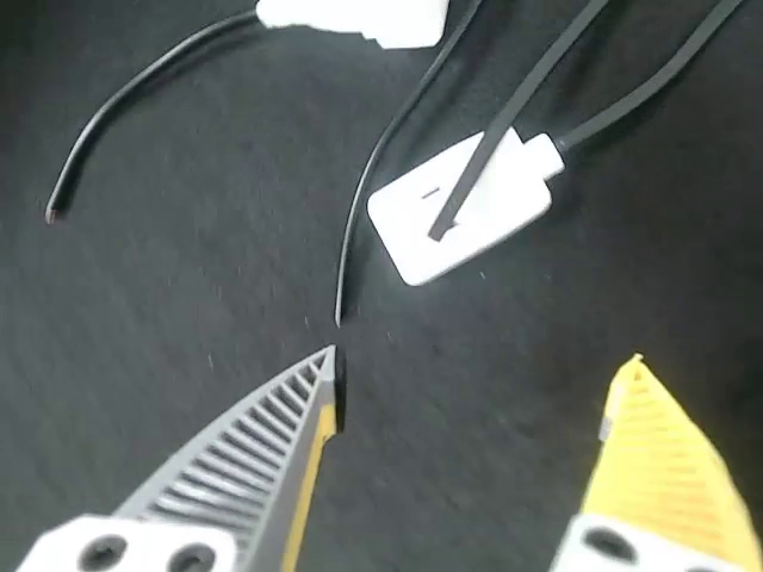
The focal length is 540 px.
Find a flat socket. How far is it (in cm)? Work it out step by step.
Pixel: (464, 215)
Edges: (384, 245), (556, 149)
Size in pixels = √((556 - 384)² + (245 - 149)²) = 197 px
Physical size ≈ 5.5 cm
Depth = focal length · physical size / size in pixels = 540 · 5.5 / 197 = 15.1 cm
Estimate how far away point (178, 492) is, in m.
0.084
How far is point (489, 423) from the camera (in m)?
0.175
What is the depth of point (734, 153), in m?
0.155
